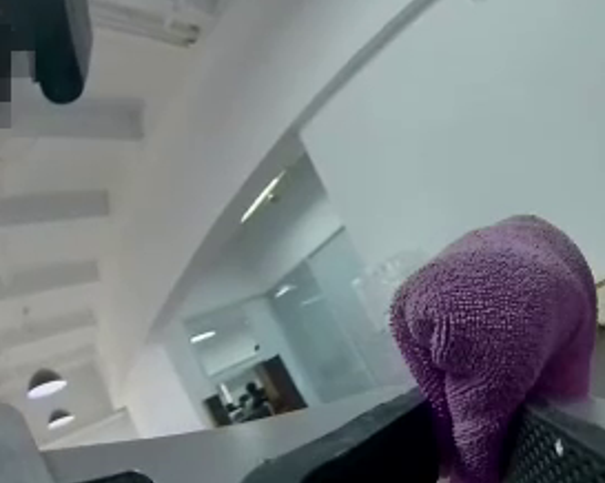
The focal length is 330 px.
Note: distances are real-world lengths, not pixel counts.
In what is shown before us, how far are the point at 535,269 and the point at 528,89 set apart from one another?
3.698 ft

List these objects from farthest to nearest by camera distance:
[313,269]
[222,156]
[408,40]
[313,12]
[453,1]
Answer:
[313,269] → [222,156] → [313,12] → [408,40] → [453,1]

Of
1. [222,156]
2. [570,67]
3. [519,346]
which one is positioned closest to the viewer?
[519,346]

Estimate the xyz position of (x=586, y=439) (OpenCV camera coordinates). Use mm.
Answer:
(55, 46, 48)

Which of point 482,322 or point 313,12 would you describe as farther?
point 313,12

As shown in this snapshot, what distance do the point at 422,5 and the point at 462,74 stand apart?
0.375m

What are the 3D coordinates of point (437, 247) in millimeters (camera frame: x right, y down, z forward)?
(493, 25, 1188)

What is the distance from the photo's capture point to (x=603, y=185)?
70.4cm

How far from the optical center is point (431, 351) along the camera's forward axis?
83 millimetres

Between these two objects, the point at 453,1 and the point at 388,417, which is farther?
the point at 453,1

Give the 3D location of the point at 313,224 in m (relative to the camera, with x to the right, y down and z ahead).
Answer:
(0.118, -0.186, 3.921)

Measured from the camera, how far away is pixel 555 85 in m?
0.778

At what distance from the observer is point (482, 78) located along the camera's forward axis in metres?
0.969

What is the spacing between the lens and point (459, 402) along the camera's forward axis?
81 mm

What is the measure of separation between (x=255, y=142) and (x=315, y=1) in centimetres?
78.7

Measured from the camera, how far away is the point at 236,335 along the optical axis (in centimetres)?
484.1

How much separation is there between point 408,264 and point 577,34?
3.218ft

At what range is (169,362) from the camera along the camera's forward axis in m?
4.292

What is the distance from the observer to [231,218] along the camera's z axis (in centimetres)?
231.1

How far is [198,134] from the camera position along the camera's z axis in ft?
7.780

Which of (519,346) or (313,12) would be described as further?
(313,12)

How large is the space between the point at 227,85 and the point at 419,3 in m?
1.319

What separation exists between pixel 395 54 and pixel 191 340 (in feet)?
14.100
